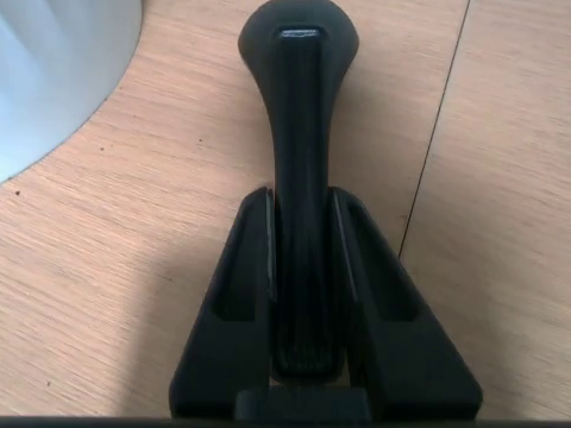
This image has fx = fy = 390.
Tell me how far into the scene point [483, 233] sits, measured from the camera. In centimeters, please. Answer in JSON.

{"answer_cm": 16.3}

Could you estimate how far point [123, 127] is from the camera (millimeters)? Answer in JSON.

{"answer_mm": 173}

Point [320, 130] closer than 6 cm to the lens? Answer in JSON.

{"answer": false}

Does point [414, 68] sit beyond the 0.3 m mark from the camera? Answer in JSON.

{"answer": false}

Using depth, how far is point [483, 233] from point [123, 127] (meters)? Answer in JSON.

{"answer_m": 0.162}

